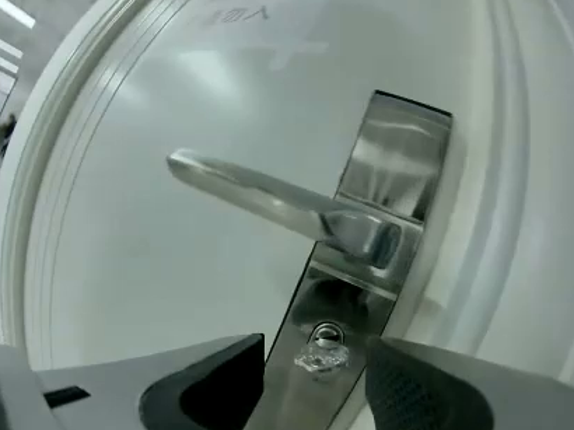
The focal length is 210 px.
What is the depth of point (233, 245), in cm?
17.3
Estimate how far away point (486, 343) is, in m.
0.097
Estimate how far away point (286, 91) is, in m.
0.181
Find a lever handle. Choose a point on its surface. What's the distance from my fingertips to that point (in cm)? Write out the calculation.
Where the fingertips would meet: at (294, 333), depth ~ 10.7 cm
Lever handle: at (364, 236), depth ~ 9.0 cm
Ahead = object depth - fingertip depth = 9.0 - 10.7 = -1.7 cm
Right of the fingertips ~ 3.2 cm
Down from the fingertips ~ -5.2 cm
Total distance = sqrt(ahead**2 + right**2 + down**2) = sqrt((-1.7)**2 + 3.2**2 + (-5.2)**2) = 6.3 cm
